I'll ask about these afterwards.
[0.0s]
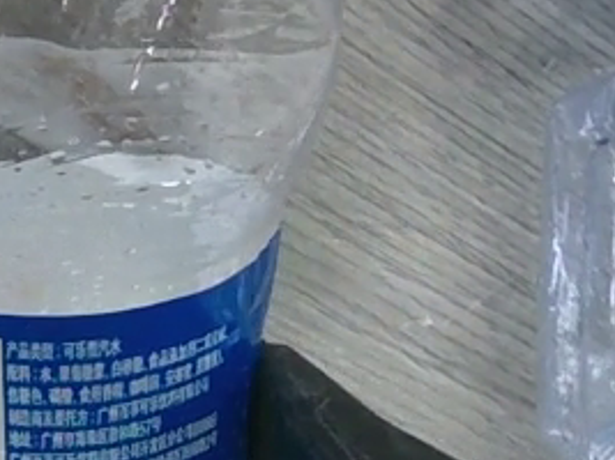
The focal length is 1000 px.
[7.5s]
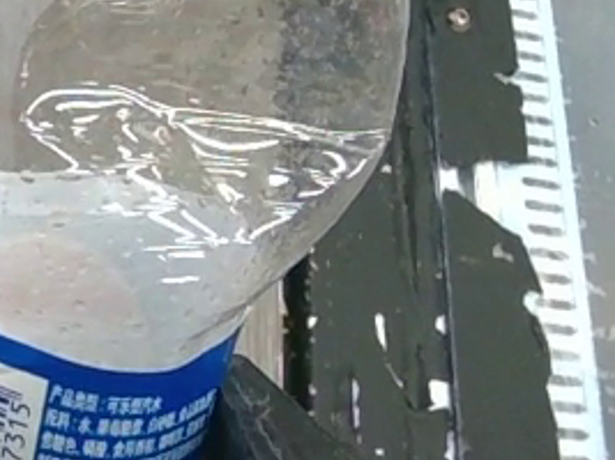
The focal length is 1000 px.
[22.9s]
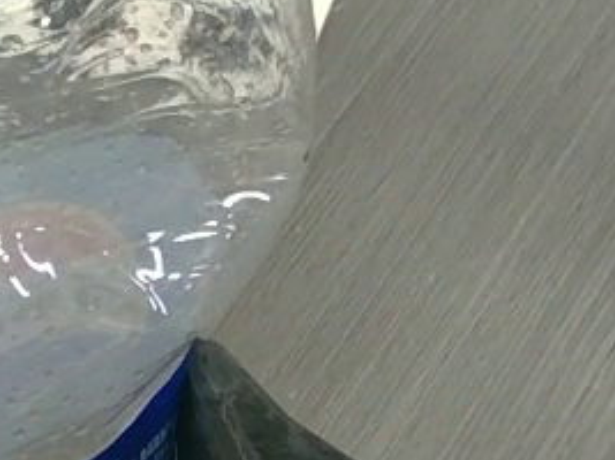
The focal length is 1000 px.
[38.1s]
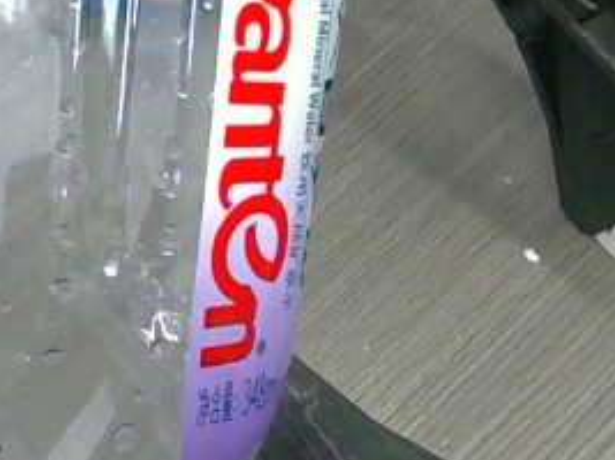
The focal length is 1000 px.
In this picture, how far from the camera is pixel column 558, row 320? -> Approximately 33 cm.
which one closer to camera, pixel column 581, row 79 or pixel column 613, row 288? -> Pretty sure it's pixel column 581, row 79.
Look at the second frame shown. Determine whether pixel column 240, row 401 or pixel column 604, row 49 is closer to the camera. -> Pixel column 240, row 401, by the look of it.
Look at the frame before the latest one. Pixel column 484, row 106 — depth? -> Looks like 43 cm.
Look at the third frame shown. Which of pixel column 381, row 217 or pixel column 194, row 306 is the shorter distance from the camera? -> Pixel column 194, row 306, by the look of it.
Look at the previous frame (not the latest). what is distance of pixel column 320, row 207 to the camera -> That's 41 cm.
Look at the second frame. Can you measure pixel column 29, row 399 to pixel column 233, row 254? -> approx 3 cm
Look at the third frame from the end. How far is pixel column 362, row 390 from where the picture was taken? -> About 40 cm.
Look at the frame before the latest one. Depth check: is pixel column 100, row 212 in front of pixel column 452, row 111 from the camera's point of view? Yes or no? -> Yes.
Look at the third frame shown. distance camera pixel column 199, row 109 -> Around 10 cm.
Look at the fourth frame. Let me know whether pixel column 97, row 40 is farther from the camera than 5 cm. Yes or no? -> Yes.
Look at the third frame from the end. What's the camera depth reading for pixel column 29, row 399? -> 10 cm, roughly.
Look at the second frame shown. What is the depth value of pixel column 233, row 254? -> Roughly 11 cm.
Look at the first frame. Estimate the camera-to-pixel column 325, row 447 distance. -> 10 cm or so.
